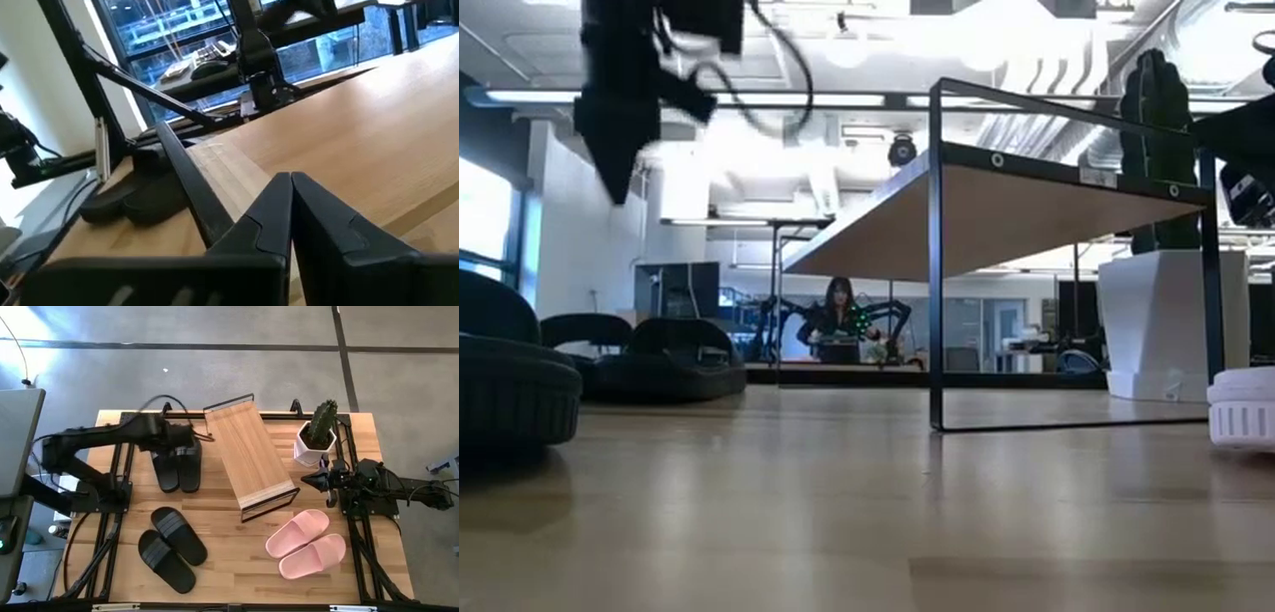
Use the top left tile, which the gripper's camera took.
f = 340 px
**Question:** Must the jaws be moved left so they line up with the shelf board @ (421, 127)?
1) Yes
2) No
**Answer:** 2) No

